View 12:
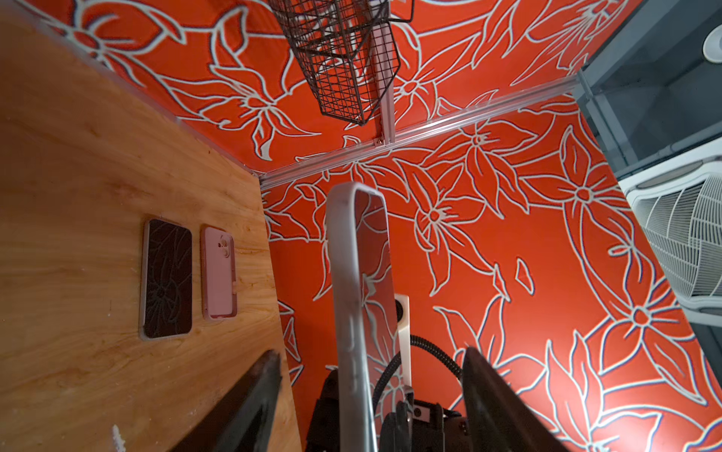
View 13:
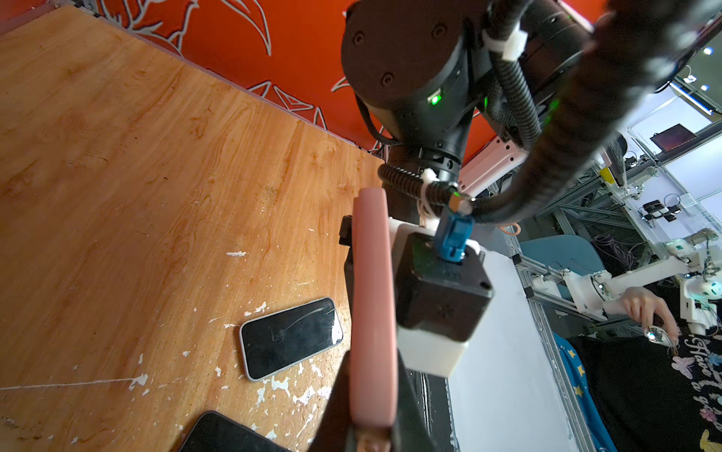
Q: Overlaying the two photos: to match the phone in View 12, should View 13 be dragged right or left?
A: Left
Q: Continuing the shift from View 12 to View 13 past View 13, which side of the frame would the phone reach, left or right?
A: Right
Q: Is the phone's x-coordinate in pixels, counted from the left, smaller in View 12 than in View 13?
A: Yes
